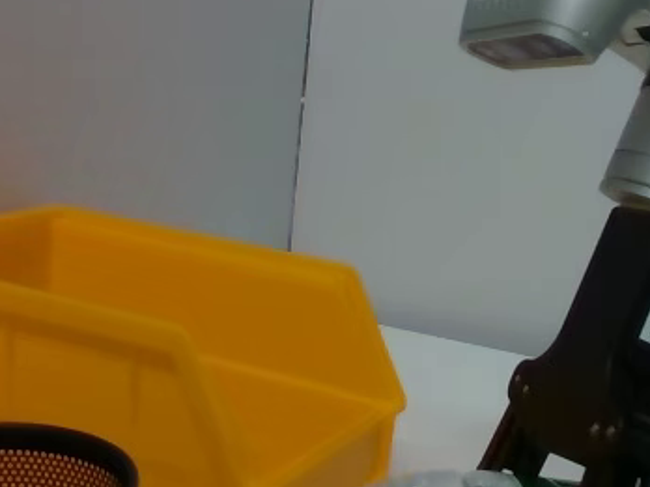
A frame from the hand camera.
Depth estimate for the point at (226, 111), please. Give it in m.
0.800 meters from the camera.

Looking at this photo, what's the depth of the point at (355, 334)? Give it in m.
It's 0.545 meters away.

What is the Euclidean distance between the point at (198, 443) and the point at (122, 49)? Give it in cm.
I get 31.0 centimeters.

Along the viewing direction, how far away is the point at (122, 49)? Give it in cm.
Its depth is about 67.3 centimeters.

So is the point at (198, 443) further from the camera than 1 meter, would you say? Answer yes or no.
No.

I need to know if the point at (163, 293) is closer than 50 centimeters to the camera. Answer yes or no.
No.

